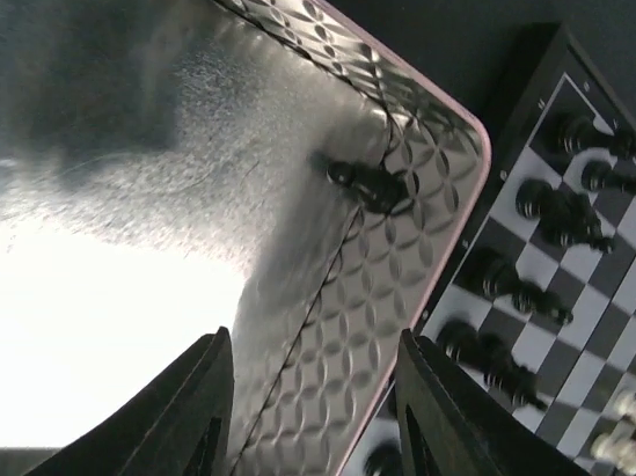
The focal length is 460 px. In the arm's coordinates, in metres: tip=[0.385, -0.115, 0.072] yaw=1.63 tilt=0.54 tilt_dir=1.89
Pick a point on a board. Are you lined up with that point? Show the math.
Board: at (619, 293)
Where the gripper would land: (218, 250)
Offset right in the picture ≈ 0.218 m
Offset up in the picture ≈ -0.066 m
Picture right, in the arm's axes = (cos(yaw), sin(yaw)) = (cos(1.63), sin(1.63)) = (-0.059, 0.998)
Picture up, in the arm's axes = (-sin(yaw), cos(yaw)) = (-0.998, -0.059)
Move = offset right × picture right + offset up × picture up = 0.218 × (-0.059, 0.998) + (-0.066) × (-0.998, -0.059) = (0.053, 0.221) m
Target = tip + move = (0.385, -0.115) + (0.053, 0.221) = (0.438, 0.106) m
Distance to move = √(0.053² + 0.221²) = 0.227 m
Lined up (within 0.02 m)? 0.227 ≥ 0.02, so no
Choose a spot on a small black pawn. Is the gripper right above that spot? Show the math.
Small black pawn: at (598, 175)
Where the gripper would land: (218, 250)
Offset right in the picture ≈ 0.165 m
Offset up in the picture ≈ 0.010 m
Picture right, in the arm's axes = (cos(yaw), sin(yaw)) = (cos(1.63), sin(1.63)) = (-0.059, 0.998)
Picture up, in the arm's axes = (-sin(yaw), cos(yaw)) = (-0.998, -0.059)
Move = offset right × picture right + offset up × picture up = 0.165 × (-0.059, 0.998) + 0.010 × (-0.998, -0.059) = (-0.020, 0.164) m
Target = tip + move = (0.385, -0.115) + (-0.020, 0.164) = (0.365, 0.049) m
Distance to move = √((-0.020)² + 0.164²) = 0.165 m
Lined up (within 0.02 m)? 0.165 ≥ 0.02, so no
